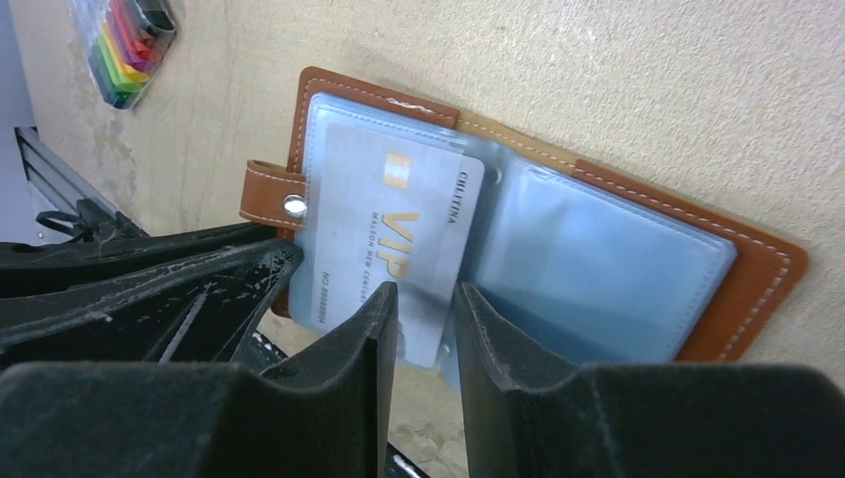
Question: The brown leather bifold card holder at x=749, y=266 is where the pale credit card has to end up. Which way does it move, left or right?
Answer: Right.

Question: Which vertical direction in the image is the pale credit card from the brown leather bifold card holder at x=749, y=266? Answer up or down.
Answer: Up.

